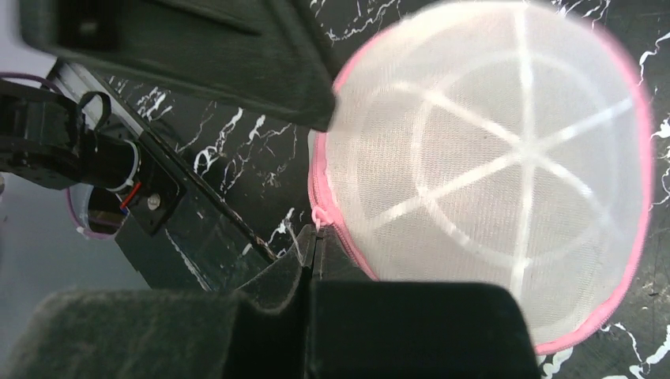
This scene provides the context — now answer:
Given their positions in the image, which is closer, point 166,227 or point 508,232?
point 508,232

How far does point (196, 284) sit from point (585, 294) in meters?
0.327

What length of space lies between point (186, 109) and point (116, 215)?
16.1 centimetres

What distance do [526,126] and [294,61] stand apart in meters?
0.095

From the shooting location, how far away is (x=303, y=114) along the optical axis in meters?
0.112

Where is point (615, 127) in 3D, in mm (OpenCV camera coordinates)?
(119, -28, 144)

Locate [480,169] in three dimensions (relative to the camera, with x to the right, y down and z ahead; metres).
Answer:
(0.057, -0.009, 0.134)

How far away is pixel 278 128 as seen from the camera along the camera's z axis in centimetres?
34.8

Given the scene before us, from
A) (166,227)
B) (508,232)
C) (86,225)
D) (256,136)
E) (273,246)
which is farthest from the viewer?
(86,225)

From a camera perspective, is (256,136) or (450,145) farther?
(256,136)

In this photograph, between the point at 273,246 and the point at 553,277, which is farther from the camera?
the point at 273,246

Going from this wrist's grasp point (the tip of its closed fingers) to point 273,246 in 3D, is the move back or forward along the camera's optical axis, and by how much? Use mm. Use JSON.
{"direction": "forward", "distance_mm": 172}

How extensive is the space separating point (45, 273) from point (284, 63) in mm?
556

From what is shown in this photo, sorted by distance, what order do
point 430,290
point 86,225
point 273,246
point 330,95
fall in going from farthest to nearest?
1. point 86,225
2. point 273,246
3. point 330,95
4. point 430,290

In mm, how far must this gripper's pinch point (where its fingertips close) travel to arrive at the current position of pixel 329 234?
21

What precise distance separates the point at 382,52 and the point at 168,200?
32.0 centimetres

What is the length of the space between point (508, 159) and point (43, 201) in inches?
24.91

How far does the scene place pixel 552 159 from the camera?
0.441ft

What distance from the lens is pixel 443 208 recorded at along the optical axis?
0.134 metres

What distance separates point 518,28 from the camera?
0.488ft

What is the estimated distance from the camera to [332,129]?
0.496ft

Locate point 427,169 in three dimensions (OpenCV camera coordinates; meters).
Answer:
(0.037, -0.010, 0.138)

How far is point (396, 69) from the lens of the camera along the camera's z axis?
0.154m

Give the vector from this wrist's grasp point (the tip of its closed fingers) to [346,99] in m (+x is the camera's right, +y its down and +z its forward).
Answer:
(0.013, -0.060, 0.005)

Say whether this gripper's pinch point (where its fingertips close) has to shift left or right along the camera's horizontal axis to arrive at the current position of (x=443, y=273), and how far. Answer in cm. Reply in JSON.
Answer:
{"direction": "right", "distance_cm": 4.9}

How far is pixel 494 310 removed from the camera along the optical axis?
3.2cm

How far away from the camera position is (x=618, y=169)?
0.469 ft
